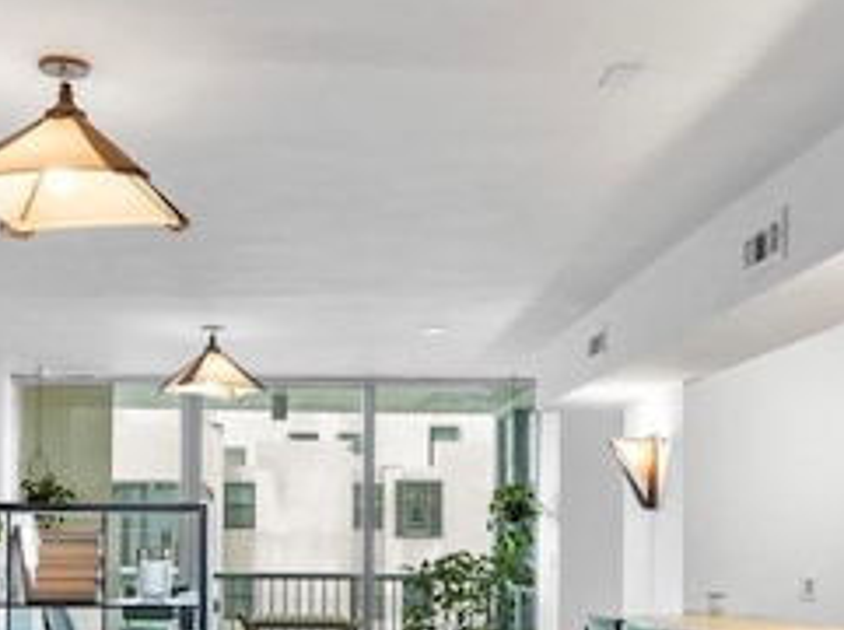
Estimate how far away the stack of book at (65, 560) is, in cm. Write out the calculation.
Edge pixels: (65, 525), (64, 605)
Actual size ≈ 30.7 cm
Size in the image = √((65 − 64)² + (605 − 525)²) = 80 px
Focal length ≈ 1420 px
Depth = focal length × actual size / size in the image = 1420 × 30.7 / 80 = 544.9 cm
